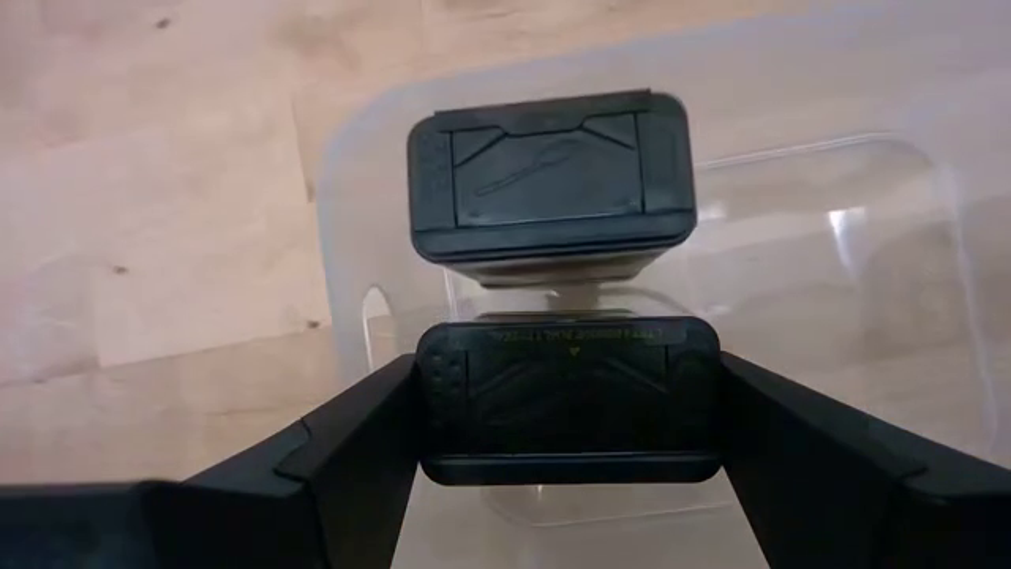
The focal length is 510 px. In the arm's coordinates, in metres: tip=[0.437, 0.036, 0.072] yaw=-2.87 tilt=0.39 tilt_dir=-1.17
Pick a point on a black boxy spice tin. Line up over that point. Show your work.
Black boxy spice tin: pixel (569, 397)
Spot straight below the gripper: (557, 378)
Offset right in the image ≈ 0.001 m
Offset up in the image ≈ 0.000 m
Image right, in the arm's axes = (cos(yaw), sin(yaw)) = (cos(-2.87), sin(-2.87)) = (-0.963, -0.268)
Image up, in the arm's axes = (-sin(yaw), cos(yaw)) = (0.268, -0.963)
Move = offset right × image right + offset up × image up = 0.001 × (-0.963, -0.268) + 0.000 × (0.268, -0.963) = (-0.001, 0.000) m
Goal = tip + move = (0.437, 0.036) + (-0.001, 0.000) = (0.436, 0.036) m
Length of the move = √((-0.001)² + 0.000²) = 0.001 m
Lined up already (within 0.02 m)? 0.001 < 0.02, so yes
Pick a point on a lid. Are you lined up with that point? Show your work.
Lid: pixel (446, 397)
Spot straight below the gripper: (557, 378)
Offset right in the image ≈ -0.021 m
Offset up in the image ≈ -0.001 m
Image right, in the arm's axes = (cos(yaw), sin(yaw)) = (cos(-2.87), sin(-2.87)) = (-0.963, -0.268)
Image up, in the arm's axes = (-sin(yaw), cos(yaw)) = (0.268, -0.963)
Move = offset right × image right + offset up × image up = -0.021 × (-0.963, -0.268) + (-0.001) × (0.268, -0.963) = (0.020, 0.007) m
Goal = tip + move = (0.437, 0.036) + (0.020, 0.007) = (0.457, 0.043) m
Length of the move = √(0.020² + 0.007²) = 0.021 m
Lined up (within 0.02 m)? 0.021 ≥ 0.02, so no
